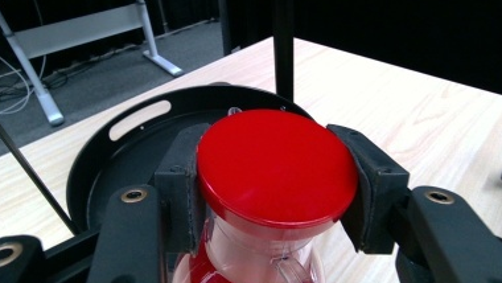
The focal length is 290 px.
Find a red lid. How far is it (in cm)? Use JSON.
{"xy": [279, 172], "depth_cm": 7.9}
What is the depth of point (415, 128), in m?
0.349
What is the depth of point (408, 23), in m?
0.857
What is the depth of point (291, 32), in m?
0.289
